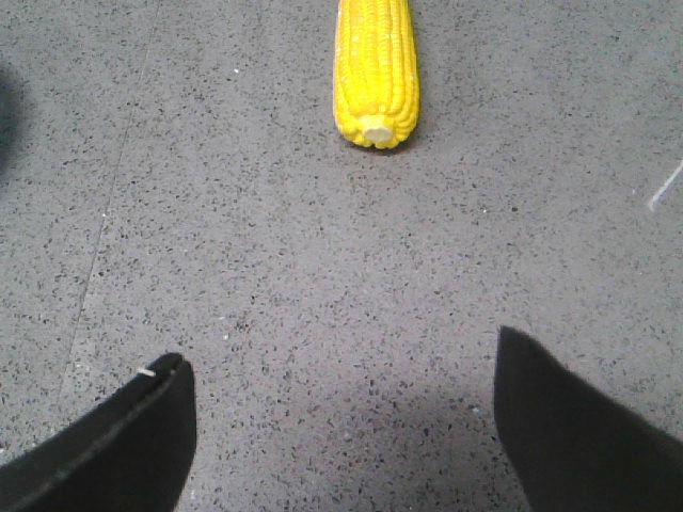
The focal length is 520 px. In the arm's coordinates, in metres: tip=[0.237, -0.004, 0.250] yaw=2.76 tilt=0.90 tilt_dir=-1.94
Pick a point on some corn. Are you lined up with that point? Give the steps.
Corn: pixel (376, 61)
Going straight down, the gripper lands at: (357, 477)
Offset right in the image: about 0.016 m
Offset up in the image: about 0.214 m
Image right, in the arm's axes = (cos(yaw), sin(yaw)) = (cos(2.76), sin(2.76)) = (-0.928, 0.372)
Image up, in the arm's axes = (-sin(yaw), cos(yaw)) = (-0.372, -0.928)
Move = offset right * image right + offset up * image up = 0.016 * (-0.928, 0.372) + 0.214 * (-0.372, -0.928) = (-0.094, -0.193) m
Goal = tip + move = (0.237, -0.004) + (-0.094, -0.193) = (0.143, -0.197) m
Length of the move = sqrt((-0.094)^2 + (-0.193)^2) = 0.215 m
Lined up (within 0.02 m)? 0.215 >= 0.02, so no
